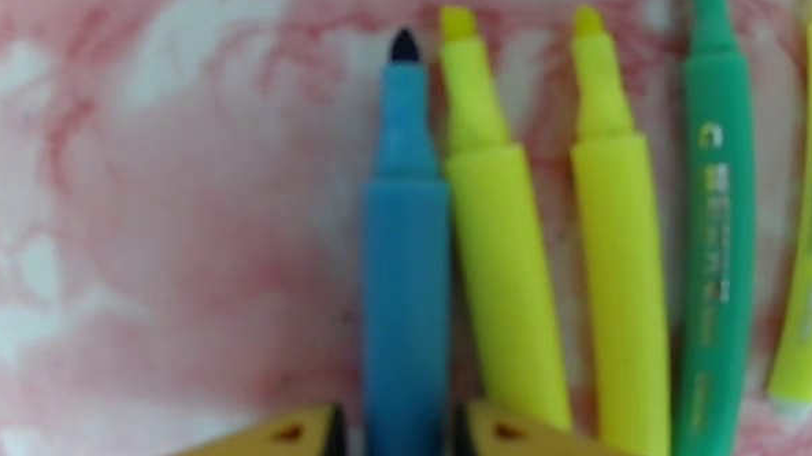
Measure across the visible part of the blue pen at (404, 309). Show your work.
Actual span ≈ 1.5 cm
Endpoints: (362, 309), (449, 309)
Span in the image = 449 − 362 = 87 px
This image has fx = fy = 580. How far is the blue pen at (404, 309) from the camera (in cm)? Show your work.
Depth = focal length × actual span ÷ span in the image = 580 × 1.5 ÷ 87 = 10.0 cm
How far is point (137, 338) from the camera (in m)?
0.100
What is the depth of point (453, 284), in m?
0.105
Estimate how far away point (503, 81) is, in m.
0.110
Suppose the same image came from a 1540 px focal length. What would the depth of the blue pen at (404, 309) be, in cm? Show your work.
Depth = focal length × actual span ÷ span in the image = 1540 × 1.5 ÷ 87 = 26.6 cm
